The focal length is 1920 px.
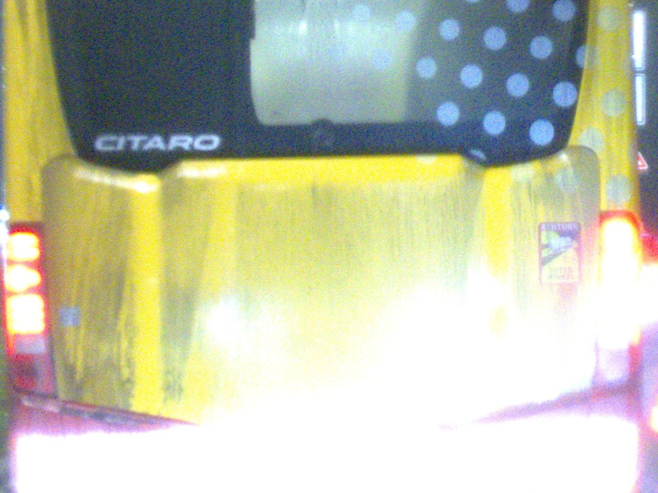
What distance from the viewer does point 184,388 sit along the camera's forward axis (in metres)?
7.15

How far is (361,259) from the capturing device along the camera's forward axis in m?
7.13

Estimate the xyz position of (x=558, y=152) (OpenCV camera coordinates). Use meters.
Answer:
(0.86, -0.35, 7.19)

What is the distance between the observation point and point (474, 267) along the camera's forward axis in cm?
712

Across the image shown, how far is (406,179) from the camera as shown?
7.12 metres

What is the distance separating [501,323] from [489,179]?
0.54 metres

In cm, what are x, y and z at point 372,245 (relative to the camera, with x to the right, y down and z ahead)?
(16, 0, 712)

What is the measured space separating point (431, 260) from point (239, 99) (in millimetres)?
931

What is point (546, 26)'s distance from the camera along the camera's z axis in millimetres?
7118

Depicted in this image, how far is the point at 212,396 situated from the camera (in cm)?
713

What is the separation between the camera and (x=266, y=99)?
716 cm

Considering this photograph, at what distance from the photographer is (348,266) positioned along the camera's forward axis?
23.4 feet

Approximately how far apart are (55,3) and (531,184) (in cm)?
189

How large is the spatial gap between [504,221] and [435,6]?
2.75 ft

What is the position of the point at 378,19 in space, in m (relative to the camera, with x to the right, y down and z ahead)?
(0.19, -0.84, 7.16)

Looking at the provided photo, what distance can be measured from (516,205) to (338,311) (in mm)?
769

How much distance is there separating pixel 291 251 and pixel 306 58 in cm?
72

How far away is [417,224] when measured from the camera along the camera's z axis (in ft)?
23.4
